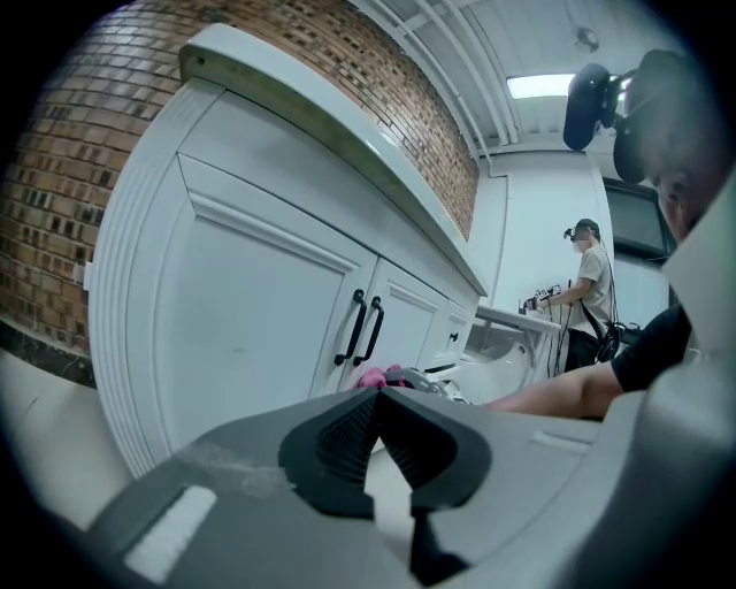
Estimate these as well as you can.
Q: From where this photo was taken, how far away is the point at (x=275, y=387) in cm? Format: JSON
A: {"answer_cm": 20.3}
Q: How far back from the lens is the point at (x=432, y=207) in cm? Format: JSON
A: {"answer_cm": 27.6}
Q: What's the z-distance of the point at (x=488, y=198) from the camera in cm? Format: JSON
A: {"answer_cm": 154.8}
